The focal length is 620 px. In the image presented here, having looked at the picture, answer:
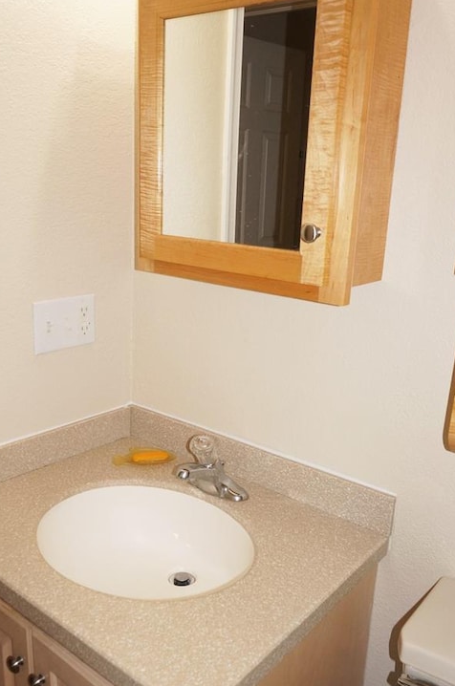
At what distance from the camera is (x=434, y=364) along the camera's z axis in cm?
109

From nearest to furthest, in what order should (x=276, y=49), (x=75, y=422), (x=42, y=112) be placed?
(x=276, y=49)
(x=42, y=112)
(x=75, y=422)

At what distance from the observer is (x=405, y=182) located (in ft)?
3.50

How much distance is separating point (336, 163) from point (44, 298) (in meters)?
0.69

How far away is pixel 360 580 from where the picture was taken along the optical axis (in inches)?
45.0

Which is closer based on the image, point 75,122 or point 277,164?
point 277,164

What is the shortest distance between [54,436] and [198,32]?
34.6 inches

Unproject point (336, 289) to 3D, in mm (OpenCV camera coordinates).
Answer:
(175, -86, 995)

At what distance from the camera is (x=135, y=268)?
4.89ft

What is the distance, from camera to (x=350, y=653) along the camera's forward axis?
1.19m

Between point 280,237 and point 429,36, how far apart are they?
39 centimetres

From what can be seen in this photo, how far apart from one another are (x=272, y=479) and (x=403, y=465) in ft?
0.97

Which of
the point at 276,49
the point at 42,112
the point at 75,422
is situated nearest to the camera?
the point at 276,49

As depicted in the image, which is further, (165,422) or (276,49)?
(165,422)

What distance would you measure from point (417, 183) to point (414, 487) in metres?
0.55

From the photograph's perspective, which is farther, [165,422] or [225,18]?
[165,422]

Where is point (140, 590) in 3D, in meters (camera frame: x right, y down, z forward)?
(-0.17, 0.48, 1.17)

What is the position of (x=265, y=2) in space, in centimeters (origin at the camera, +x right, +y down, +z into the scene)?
(6, -55, 102)

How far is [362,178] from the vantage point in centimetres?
97

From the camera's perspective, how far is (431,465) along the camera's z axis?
3.68ft

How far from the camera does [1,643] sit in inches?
42.4

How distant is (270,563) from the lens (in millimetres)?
1067

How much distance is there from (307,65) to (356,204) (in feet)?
0.76
